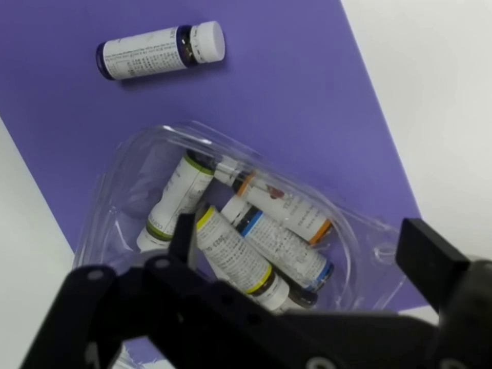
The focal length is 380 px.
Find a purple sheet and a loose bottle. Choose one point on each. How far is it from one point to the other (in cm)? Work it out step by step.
Purple sheet: pixel (283, 77), depth ≈ 22.9 cm
Loose bottle: pixel (160, 50), depth ≈ 22.2 cm
Difference across the image ≈ 7.5 cm
Depth difference = 22.9 - 22.2 = 0.7 cm
Straight-line distance = sqrt(difference across the image^2 + depth difference^2) = sqrt(7.5^2 + 0.7^2) = 7.5 cm
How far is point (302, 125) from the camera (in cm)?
23.4
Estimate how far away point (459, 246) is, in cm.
22.8
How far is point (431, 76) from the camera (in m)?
0.206
